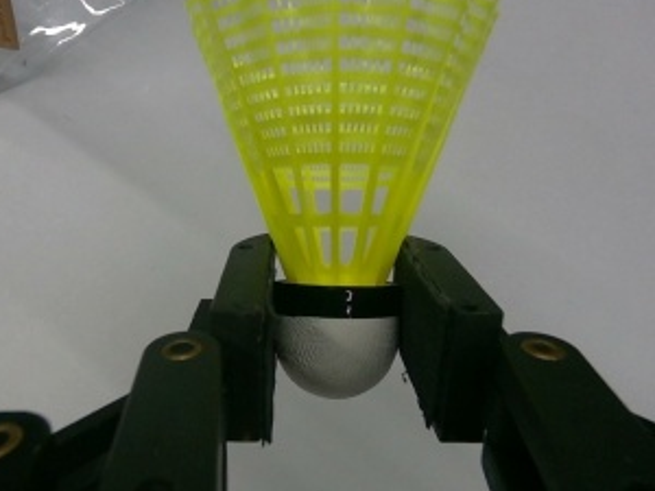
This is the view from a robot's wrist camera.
### In this picture, how far from the camera is the spot at (33,190)?
roughly 20.0 centimeters

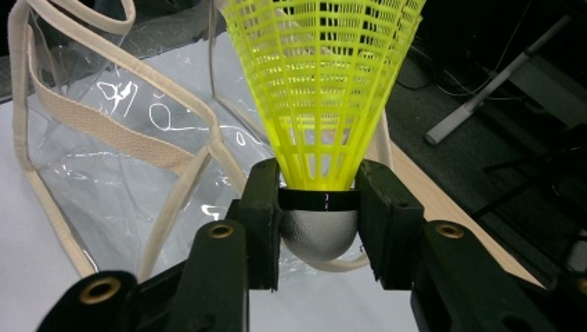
### In this picture, how far from the camera is the spot at (152,234)?
roughly 19.8 centimeters

